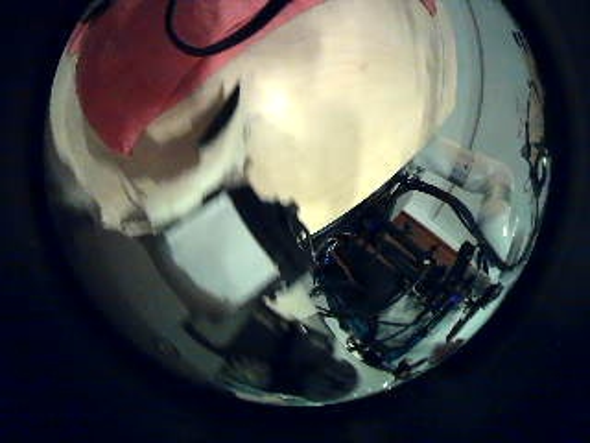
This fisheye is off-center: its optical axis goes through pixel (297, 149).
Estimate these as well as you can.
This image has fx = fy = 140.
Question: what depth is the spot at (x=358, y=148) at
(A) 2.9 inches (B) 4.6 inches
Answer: (B) 4.6 inches

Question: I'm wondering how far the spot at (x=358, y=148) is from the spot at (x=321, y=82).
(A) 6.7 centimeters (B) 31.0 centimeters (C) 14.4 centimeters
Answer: (A) 6.7 centimeters

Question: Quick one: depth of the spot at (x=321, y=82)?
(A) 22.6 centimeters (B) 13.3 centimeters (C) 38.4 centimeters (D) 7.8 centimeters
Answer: (D) 7.8 centimeters

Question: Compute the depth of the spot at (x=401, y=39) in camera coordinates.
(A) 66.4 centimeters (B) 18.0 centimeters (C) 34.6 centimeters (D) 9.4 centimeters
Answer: (D) 9.4 centimeters

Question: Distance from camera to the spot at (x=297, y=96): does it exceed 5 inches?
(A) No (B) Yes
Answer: (A) No

